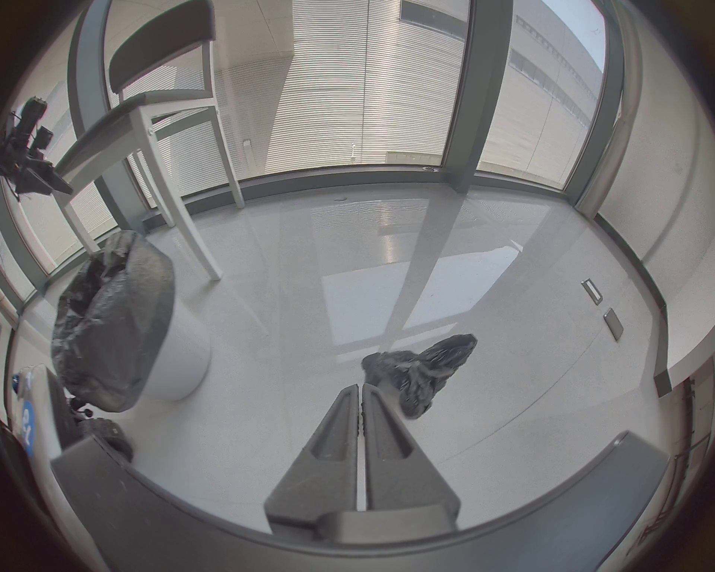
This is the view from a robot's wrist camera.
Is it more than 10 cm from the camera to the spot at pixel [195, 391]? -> yep
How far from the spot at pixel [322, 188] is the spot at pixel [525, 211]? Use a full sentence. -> distance from the spot at pixel [525, 211] to the spot at pixel [322, 188] is roughly 104.7 cm
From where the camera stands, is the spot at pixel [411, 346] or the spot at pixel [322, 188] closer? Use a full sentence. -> Comparing the spot at pixel [411, 346] and the spot at pixel [322, 188], the smaller distance from the camera belongs to the spot at pixel [411, 346].
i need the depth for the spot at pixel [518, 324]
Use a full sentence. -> The spot at pixel [518, 324] is at a depth of 38.3 cm.
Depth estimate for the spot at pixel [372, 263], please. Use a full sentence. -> From the lens, the spot at pixel [372, 263] is about 49.0 cm away.
